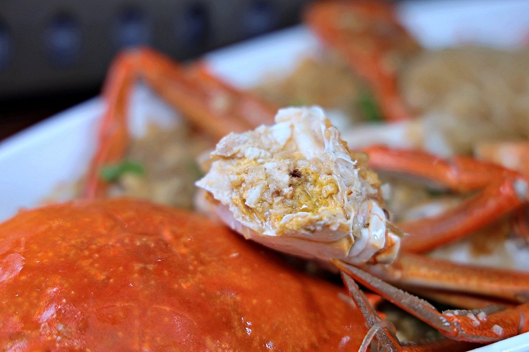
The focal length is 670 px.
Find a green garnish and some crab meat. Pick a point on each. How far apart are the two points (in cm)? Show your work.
Green garnish: pixel (121, 170), depth ~ 26.8 cm
Crab meat: pixel (301, 191), depth ~ 15.9 cm
Gap across the image ~ 6.7 cm
Depth gap = 26.8 - 15.9 = 10.9 cm
Distance = sqrt(gap across the image**2 + depth gap**2) = sqrt(6.7**2 + 10.9**2) = 12.8 cm
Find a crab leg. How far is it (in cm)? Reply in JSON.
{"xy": [177, 93], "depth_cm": 28.6}
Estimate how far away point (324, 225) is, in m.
0.154
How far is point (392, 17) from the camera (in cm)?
36.1
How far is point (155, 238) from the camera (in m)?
0.174
